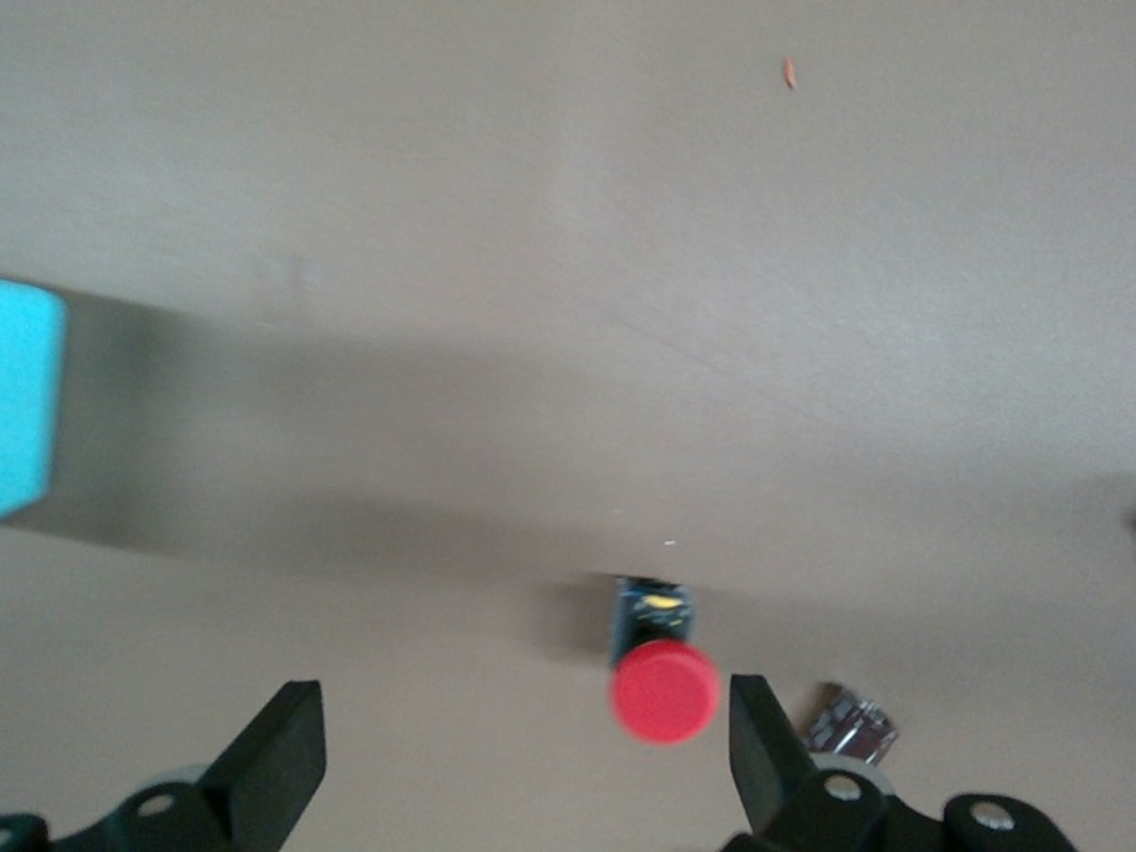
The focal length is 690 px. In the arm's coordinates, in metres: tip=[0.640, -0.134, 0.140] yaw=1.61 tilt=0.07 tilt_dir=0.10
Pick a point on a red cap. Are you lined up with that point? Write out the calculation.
Red cap: pixel (664, 684)
Going straight down, the gripper lands at: (549, 520)
Offset right in the picture ≈ 0.043 m
Offset up in the picture ≈ -0.038 m
Picture right, in the arm's axes = (cos(yaw), sin(yaw)) = (cos(1.61), sin(1.61)) = (-0.039, 0.999)
Picture up, in the arm's axes = (-sin(yaw), cos(yaw)) = (-0.999, -0.039)
Move = offset right × picture right + offset up × picture up = 0.043 × (-0.039, 0.999) + (-0.038) × (-0.999, -0.039) = (0.036, 0.044) m
Target = tip + move = (0.640, -0.134) + (0.036, 0.044) = (0.676, -0.090) m
Length of the move = √(0.036² + 0.044²) = 0.057 m
Lined up (within 0.02 m)? 0.057 ≥ 0.02, so no
